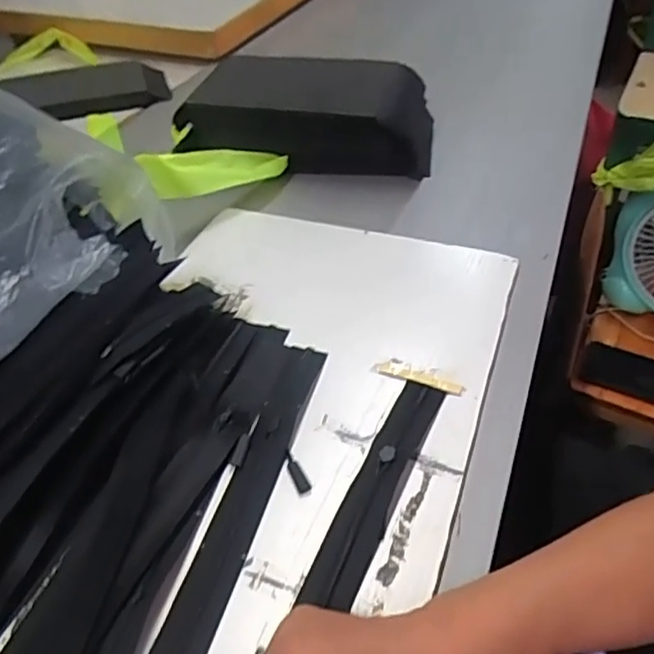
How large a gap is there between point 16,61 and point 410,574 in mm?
1126

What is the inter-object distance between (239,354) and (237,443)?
0.283 feet

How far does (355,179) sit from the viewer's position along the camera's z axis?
71.2cm

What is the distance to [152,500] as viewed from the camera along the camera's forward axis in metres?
0.405

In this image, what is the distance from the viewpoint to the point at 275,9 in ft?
3.850

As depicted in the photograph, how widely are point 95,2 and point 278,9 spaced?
37.1cm

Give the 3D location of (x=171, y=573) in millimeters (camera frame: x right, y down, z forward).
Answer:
(-93, 146, 370)

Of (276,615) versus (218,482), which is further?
(218,482)

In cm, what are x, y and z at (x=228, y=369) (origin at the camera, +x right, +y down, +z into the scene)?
(-7.7, 3.3, 48.1)

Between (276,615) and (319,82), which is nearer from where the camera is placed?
(276,615)

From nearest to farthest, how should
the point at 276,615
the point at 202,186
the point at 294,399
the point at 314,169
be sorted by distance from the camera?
the point at 276,615
the point at 294,399
the point at 202,186
the point at 314,169

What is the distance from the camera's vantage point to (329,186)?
0.725 meters

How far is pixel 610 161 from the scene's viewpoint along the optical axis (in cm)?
84.1

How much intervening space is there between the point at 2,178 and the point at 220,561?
31.6 cm

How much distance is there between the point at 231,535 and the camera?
388 millimetres

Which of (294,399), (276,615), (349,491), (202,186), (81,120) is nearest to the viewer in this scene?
(276,615)

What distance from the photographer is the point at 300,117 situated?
2.132 ft

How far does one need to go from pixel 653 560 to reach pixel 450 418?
6.10 inches

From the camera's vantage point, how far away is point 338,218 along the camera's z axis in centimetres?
75.8

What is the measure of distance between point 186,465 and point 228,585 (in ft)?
0.291

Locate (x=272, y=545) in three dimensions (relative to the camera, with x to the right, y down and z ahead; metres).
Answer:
(-0.034, 0.135, 0.384)

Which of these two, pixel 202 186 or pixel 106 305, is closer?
pixel 106 305

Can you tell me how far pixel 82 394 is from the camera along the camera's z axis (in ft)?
1.431
